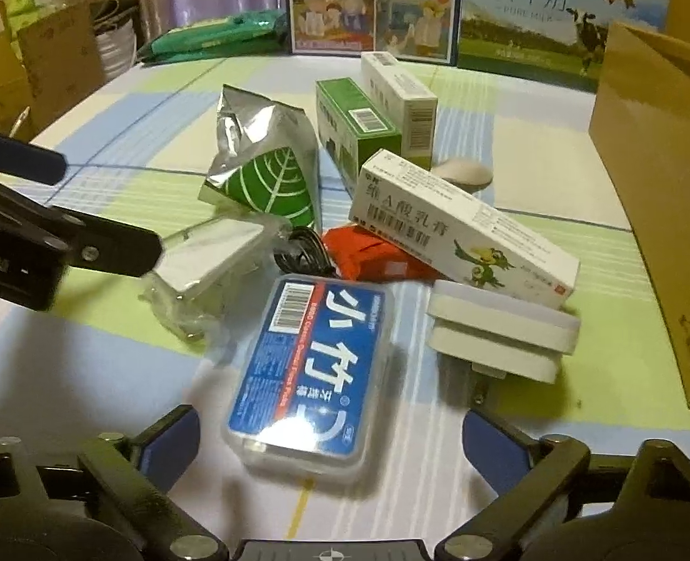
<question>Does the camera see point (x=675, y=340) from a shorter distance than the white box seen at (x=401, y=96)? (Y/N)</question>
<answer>Y</answer>
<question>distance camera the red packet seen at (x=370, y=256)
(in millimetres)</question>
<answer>~249 mm</answer>
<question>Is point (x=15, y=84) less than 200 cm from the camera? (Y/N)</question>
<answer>Y</answer>
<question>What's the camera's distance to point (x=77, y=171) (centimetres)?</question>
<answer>~37.4 cm</answer>
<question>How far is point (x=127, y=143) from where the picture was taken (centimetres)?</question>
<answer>~40.6 cm</answer>
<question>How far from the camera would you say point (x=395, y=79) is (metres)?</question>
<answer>~0.317 m</answer>
